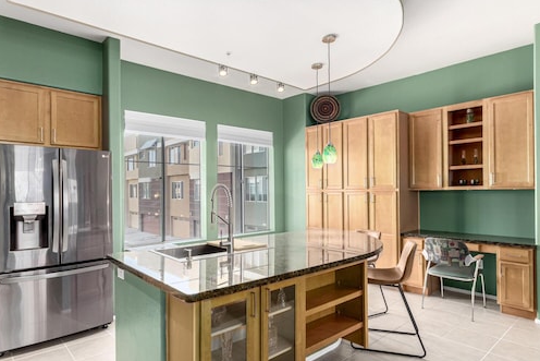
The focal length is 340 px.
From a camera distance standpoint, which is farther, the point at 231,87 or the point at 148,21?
the point at 231,87

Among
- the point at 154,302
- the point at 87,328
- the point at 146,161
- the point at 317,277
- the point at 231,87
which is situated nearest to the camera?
the point at 154,302

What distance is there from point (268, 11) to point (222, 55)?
941mm

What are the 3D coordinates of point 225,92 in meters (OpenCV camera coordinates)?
(-0.67, -1.32, 5.13)

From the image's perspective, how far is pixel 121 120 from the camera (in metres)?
3.92

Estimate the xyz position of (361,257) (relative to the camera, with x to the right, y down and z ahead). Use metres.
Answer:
(0.63, 0.53, 2.29)

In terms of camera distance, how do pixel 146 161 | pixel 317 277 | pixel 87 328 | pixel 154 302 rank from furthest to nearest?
1. pixel 146 161
2. pixel 87 328
3. pixel 317 277
4. pixel 154 302

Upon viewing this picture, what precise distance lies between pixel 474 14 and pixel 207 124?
3.34 meters

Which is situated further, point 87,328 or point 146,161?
point 146,161

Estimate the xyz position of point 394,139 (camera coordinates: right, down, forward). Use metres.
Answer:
(1.62, -0.53, 4.41)

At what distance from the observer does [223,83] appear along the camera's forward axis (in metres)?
5.04

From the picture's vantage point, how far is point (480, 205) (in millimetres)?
4253

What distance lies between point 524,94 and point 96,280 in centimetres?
482

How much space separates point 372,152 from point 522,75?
6.05 feet

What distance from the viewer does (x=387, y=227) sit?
445 centimetres

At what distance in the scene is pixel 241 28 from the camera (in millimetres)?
2869

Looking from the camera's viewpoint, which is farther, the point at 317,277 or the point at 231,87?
the point at 231,87

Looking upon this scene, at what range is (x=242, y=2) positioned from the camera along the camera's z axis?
8.10 ft

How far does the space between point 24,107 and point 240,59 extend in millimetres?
2112

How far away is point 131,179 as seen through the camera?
14.0 ft

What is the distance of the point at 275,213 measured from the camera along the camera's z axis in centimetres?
585

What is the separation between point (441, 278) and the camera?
428 centimetres

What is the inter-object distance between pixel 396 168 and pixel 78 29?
3.91 m
